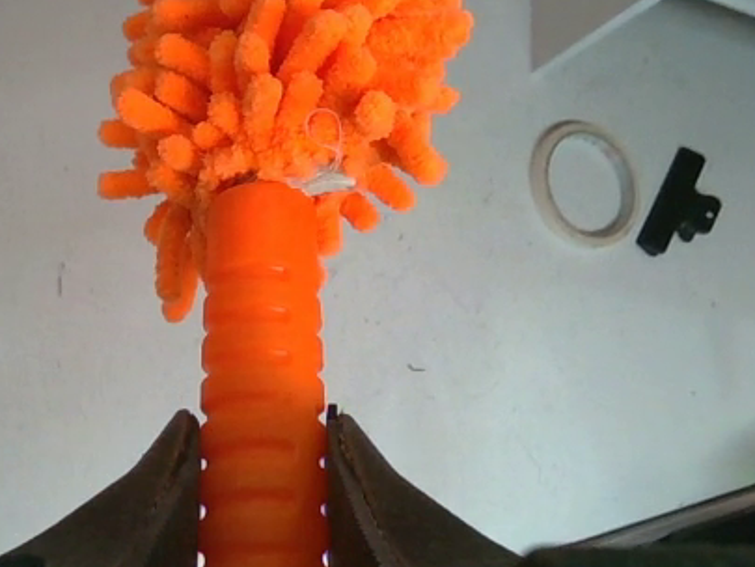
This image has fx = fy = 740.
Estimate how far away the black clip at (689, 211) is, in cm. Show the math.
Real size ~ 4.7 cm
Edge pixels: (656, 196), (712, 222)
Size in pixels = sqrt((712 - 656)**2 + (222 - 196)**2) = 62 px
Depth = focal length * real size / size in pixels = 740 * 4.7 / 62 = 56.1 cm
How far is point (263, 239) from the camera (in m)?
0.147
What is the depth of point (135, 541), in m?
0.083
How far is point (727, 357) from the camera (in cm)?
56.5
